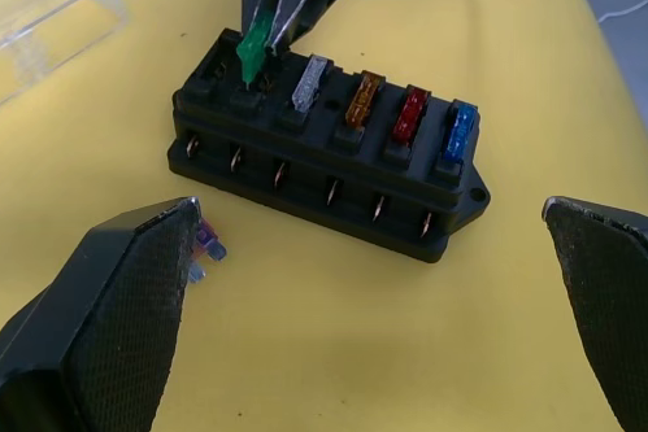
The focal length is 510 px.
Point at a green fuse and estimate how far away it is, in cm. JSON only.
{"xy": [252, 46], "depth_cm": 15.1}
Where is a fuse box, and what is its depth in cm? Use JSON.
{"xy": [365, 156], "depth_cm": 15.7}
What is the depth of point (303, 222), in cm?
17.2
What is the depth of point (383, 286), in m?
0.161
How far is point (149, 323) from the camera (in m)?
0.076
